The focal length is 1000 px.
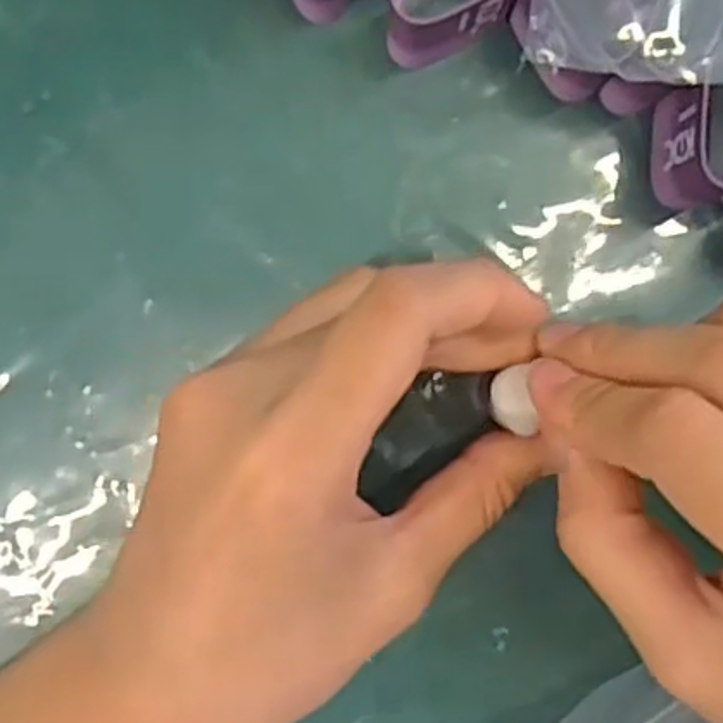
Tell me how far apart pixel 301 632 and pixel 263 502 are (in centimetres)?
3.6

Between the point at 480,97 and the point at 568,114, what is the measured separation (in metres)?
0.024

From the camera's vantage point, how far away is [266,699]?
0.217 meters

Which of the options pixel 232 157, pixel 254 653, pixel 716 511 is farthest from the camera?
pixel 232 157

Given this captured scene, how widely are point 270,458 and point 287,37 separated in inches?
5.28

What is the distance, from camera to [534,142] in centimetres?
27.5

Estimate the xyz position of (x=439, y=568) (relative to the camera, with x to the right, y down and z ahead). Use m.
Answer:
(0.017, 0.046, 0.227)

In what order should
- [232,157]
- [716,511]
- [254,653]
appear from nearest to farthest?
[716,511] → [254,653] → [232,157]

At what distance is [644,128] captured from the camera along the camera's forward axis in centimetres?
27.0

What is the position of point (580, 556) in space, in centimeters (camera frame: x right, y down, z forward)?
(4.6, 4.1, 21.4)

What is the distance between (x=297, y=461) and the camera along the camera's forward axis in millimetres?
190

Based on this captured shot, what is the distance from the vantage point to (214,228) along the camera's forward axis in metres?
0.269

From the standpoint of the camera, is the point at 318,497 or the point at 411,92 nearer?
the point at 318,497

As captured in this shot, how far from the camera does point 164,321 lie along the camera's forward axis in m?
0.274

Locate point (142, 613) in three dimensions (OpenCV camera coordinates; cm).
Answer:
(-4.8, 5.5, 21.8)

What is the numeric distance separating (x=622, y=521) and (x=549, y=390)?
0.031 m

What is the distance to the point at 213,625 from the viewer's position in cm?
20.6

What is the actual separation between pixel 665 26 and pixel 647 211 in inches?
2.28

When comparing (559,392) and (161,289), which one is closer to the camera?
(559,392)

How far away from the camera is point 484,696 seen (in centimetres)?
27.4

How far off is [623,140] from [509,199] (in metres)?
0.034

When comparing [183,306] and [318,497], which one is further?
[183,306]

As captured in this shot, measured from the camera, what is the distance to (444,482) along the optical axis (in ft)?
0.762
